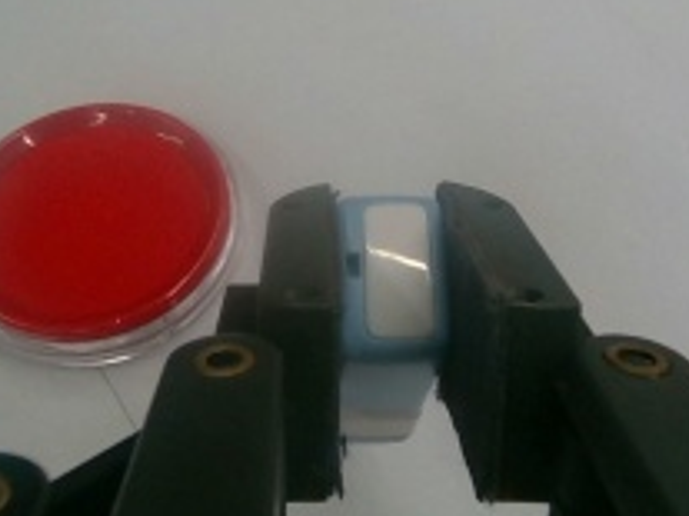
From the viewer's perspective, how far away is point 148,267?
188 mm

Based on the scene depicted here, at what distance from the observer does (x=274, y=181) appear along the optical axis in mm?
218

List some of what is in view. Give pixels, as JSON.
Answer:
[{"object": "clear window", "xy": [391, 281]}]

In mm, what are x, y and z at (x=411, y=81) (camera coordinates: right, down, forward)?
(22, -60, 241)

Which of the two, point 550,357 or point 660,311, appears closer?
point 550,357

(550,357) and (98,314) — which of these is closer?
(550,357)

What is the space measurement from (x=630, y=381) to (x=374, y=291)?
33 millimetres

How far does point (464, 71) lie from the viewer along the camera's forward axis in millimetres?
244

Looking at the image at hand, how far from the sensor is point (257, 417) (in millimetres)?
64

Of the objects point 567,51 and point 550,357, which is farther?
point 567,51

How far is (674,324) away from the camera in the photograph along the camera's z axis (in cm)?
19.8

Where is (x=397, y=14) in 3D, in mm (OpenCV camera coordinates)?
(19, -88, 258)

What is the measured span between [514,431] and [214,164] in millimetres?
141

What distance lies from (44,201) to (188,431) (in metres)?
0.155

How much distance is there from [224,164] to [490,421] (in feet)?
0.455

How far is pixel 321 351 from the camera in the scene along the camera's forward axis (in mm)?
78

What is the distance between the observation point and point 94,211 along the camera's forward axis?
196 millimetres

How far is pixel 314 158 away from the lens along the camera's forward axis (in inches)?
8.78
